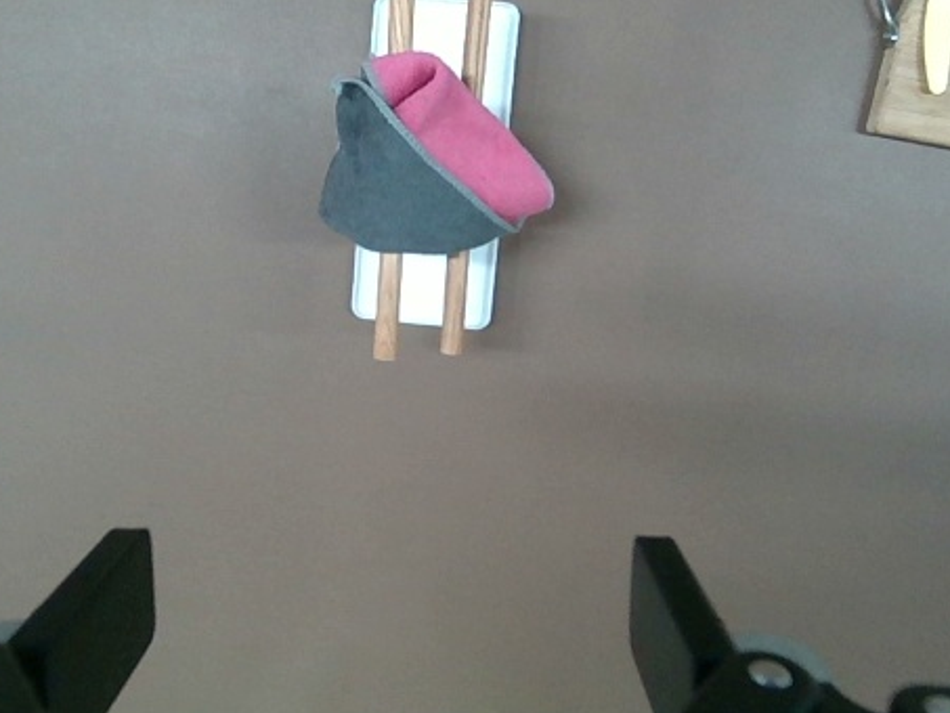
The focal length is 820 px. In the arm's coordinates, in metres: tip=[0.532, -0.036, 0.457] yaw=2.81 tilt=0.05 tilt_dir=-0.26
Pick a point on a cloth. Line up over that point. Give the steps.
Cloth: pixel (426, 173)
Going straight down, the gripper lands at: (456, 319)
Gap right in the picture ≈ -0.014 m
Gap up in the picture ≈ 0.093 m
Picture right, in the arm's axes = (cos(yaw), sin(yaw)) = (cos(2.81), sin(2.81)) = (-0.946, 0.326)
Picture up, in the arm's axes = (-sin(yaw), cos(yaw)) = (-0.326, -0.946)
Move = gap right × picture right + gap up × picture up = -0.014 × (-0.946, 0.326) + 0.093 × (-0.326, -0.946) = (-0.017, -0.093) m
Goal = tip + move = (0.532, -0.036) + (-0.017, -0.093) = (0.515, -0.129) m
Length of the move = √((-0.017)² + (-0.093)²) = 0.095 m
Already lined up (within 0.02 m)? 0.095 ≥ 0.02, so no
